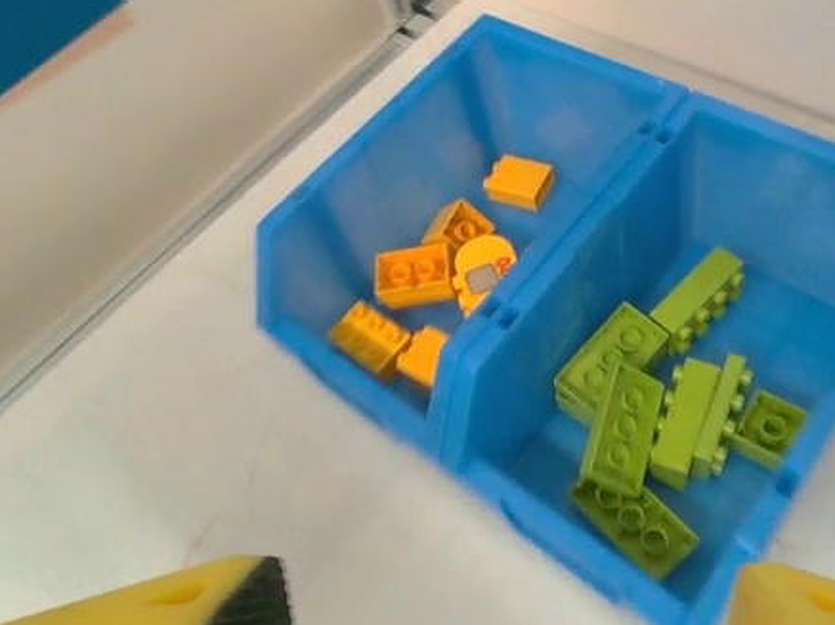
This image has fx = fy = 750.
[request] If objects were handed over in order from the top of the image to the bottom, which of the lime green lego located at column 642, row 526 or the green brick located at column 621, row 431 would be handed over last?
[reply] the lime green lego
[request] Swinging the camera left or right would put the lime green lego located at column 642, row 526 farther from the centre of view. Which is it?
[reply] left
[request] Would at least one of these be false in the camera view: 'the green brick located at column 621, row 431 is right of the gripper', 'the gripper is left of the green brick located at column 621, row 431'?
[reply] no
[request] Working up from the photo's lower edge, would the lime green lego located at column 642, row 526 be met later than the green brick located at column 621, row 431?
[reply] no
